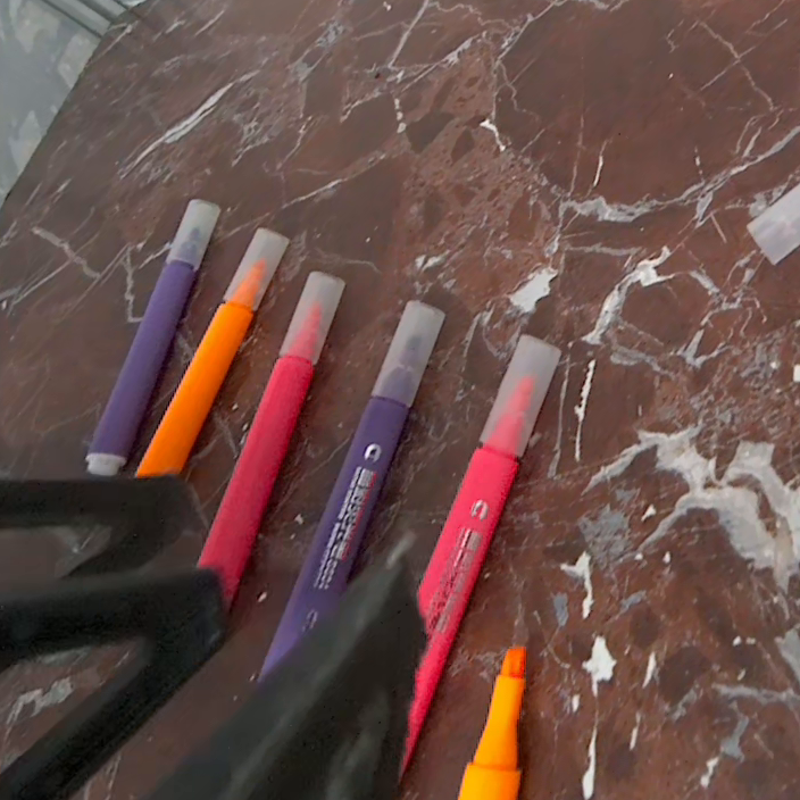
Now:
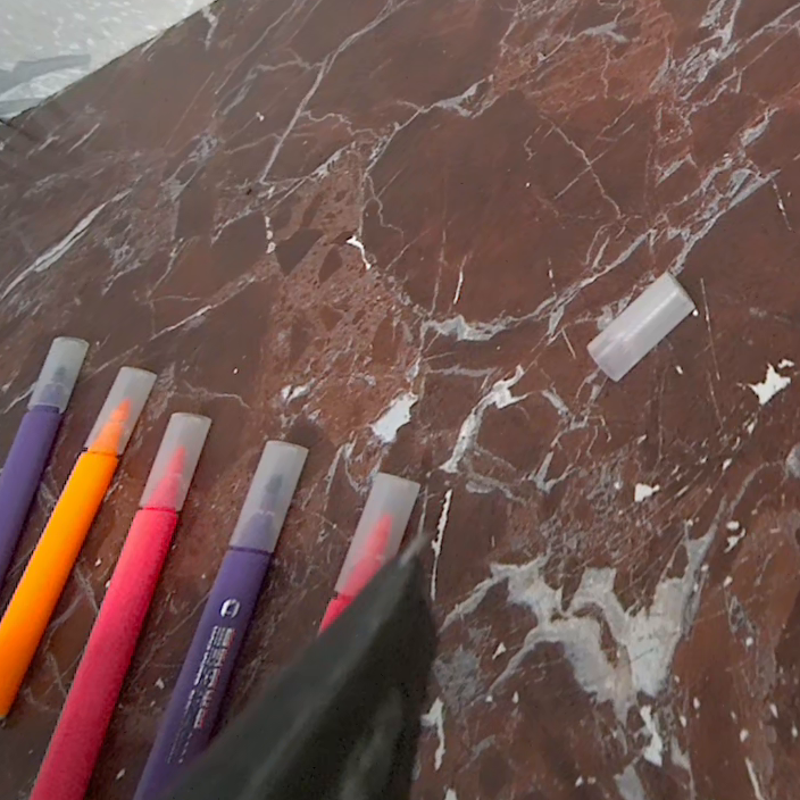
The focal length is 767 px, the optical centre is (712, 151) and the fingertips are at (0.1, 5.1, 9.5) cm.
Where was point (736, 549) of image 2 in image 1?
out of view
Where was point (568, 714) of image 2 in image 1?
[724, 577]
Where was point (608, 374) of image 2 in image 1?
[765, 258]
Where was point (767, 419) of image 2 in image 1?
out of view
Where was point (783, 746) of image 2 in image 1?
out of view
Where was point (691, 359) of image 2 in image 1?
out of view
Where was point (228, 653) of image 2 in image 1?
[370, 495]
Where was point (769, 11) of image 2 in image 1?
out of view
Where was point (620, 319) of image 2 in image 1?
[776, 207]
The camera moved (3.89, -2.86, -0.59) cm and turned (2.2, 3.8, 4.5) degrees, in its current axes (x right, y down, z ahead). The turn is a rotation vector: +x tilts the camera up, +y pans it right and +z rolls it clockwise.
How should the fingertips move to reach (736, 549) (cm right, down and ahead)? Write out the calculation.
In image 1: out of view, so can't triangulate
Depth: about 21.7 cm
Right of the camera: about 0.7 cm
Down from the camera: about 10.5 cm
Offset = (right, down, depth) - fingertips = (0.7, 10.5, 21.7) - (0.1, 5.1, 9.5) = (0.6, 5.4, 12.2) cm
Is that point where the fingertips would close? no
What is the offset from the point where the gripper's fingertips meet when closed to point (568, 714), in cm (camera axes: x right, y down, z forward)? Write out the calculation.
In image 1: (724, 577)
Lens distortion: small
Corrected for the turn = (724, 577) rotated by (-2.2, -3.8, -4.5) degrees = (708, 616)
Parallax in x = 708 - 568 = 140 px
Pixels from centre = 708 - 712 = -4 px
Depth = (focal length * move right - pixels from centre * move ahead) / parallax = (767 * 3.89 - (-4) * (-0.59)) / 140 = (2983.63 - 2.36) / 140 = 2981.27 / 140 = 21.3 cm
Right of the camera: about -4.0 cm
Down from the camera: about 14.6 cm
Offset = (right, down, depth) - fingertips = (-4.0, 14.6, 21.3) - (0.1, 5.1, 9.5) = (-4.1, 9.5, 11.8) cm
Is that point where the fingertips would close? no
